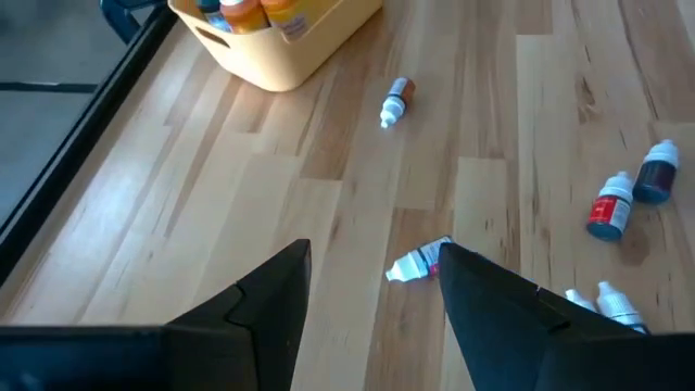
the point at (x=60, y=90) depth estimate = 198.3 cm
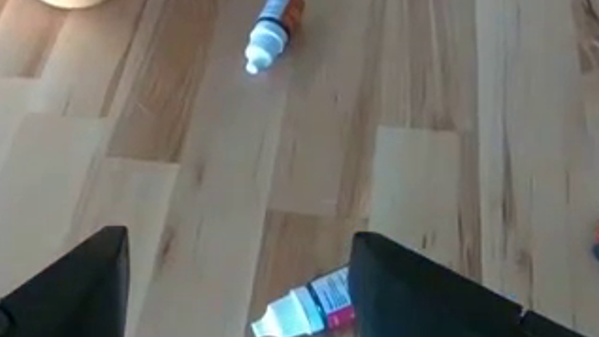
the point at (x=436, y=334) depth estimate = 8.0 cm
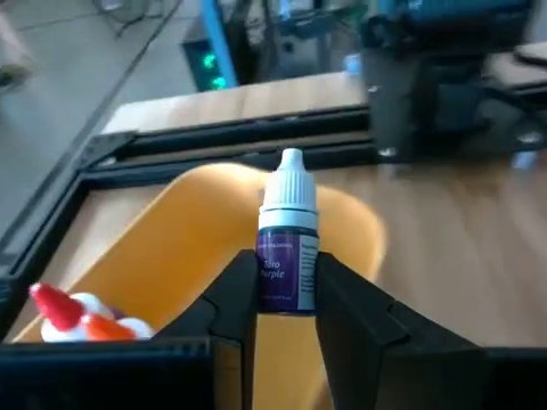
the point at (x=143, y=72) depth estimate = 280.2 cm
